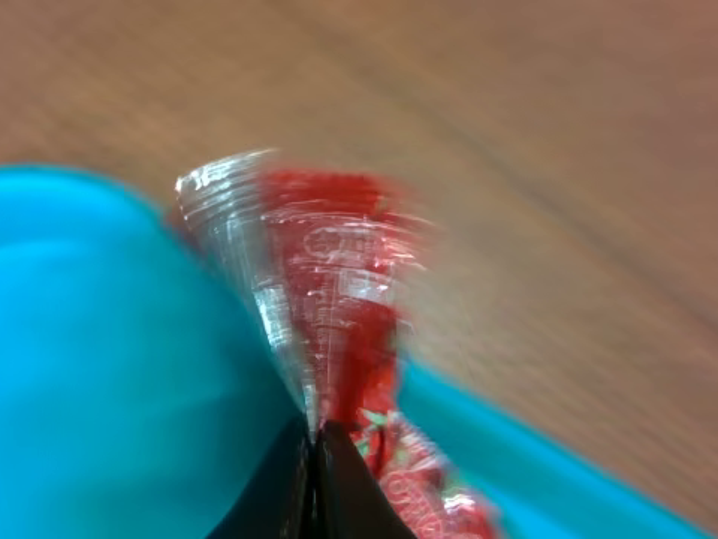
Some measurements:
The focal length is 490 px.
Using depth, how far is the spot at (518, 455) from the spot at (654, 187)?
10.6 cm
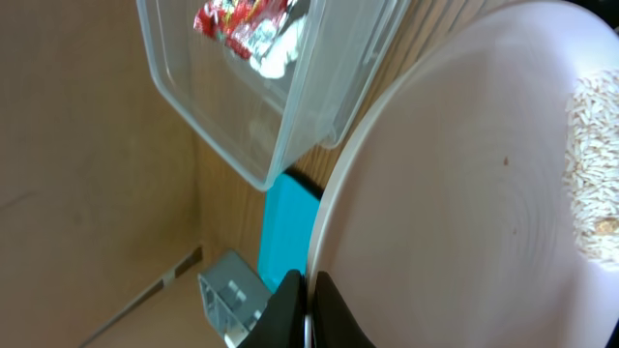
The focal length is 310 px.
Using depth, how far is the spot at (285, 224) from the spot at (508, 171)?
42.9 cm
